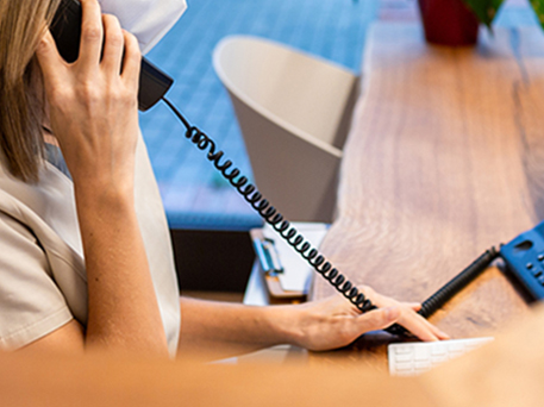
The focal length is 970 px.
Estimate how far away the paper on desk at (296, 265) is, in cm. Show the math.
Edges: (295, 222), (295, 294)
Physical span ≈ 12.1 cm
Apparent span = 294 − 222 = 72 px
Depth = focal length × physical span ÷ apparent span = 970 × 12.1 ÷ 72 = 163.0 cm
